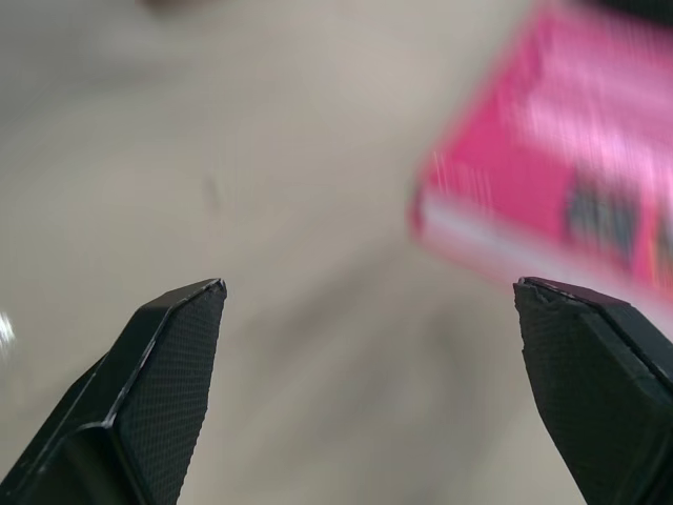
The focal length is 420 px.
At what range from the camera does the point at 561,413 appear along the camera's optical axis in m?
0.077

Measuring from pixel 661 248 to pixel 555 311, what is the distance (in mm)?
137

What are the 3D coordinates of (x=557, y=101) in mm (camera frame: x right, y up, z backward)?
(125, 84, -227)

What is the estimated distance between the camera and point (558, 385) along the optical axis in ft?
0.255

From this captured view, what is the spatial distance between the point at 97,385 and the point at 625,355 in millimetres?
80

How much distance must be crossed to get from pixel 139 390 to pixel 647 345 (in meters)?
0.078

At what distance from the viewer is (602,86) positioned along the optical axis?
0.786 feet

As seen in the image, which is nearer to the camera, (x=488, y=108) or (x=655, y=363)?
(x=655, y=363)

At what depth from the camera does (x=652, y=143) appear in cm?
21.1

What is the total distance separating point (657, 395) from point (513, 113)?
7.54 inches

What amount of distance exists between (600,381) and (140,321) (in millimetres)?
78

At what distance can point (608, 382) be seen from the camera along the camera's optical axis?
65 mm

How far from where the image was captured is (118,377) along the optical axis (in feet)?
0.202

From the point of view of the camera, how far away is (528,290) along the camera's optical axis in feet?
0.311

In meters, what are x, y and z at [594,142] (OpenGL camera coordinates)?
(0.134, 0.056, -0.209)

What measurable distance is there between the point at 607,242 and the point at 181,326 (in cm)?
18.1

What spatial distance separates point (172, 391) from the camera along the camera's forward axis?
0.071m

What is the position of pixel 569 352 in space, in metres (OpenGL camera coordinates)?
(0.043, -0.018, -0.075)

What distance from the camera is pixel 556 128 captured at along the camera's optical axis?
0.696ft

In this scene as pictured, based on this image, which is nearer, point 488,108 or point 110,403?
point 110,403
